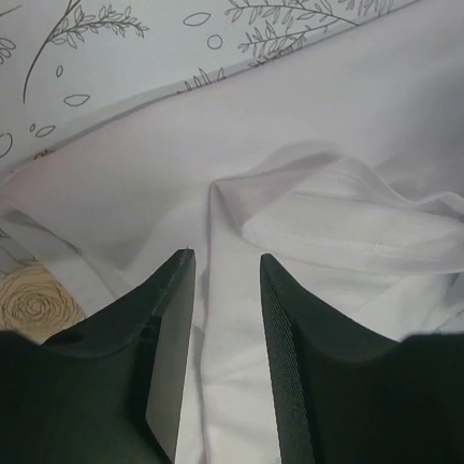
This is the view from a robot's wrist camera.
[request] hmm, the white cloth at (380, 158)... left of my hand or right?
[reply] right
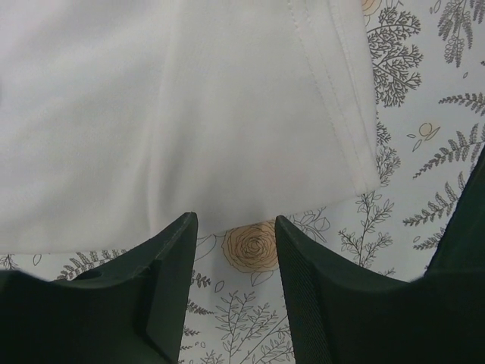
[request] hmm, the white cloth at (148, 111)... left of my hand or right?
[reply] left
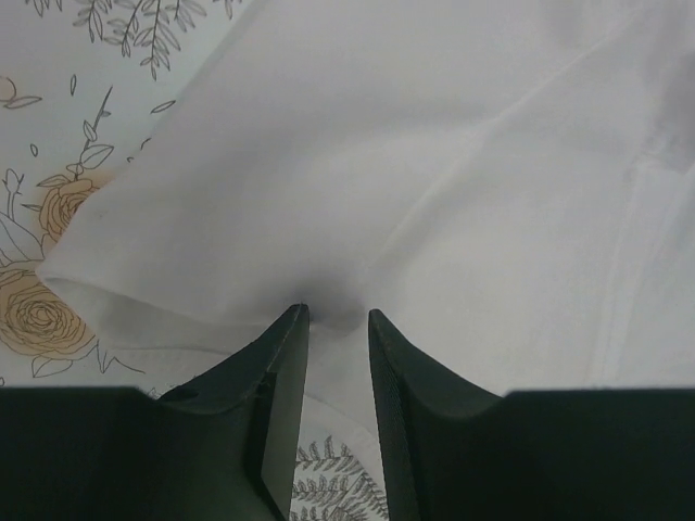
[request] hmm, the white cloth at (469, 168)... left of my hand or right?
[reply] right
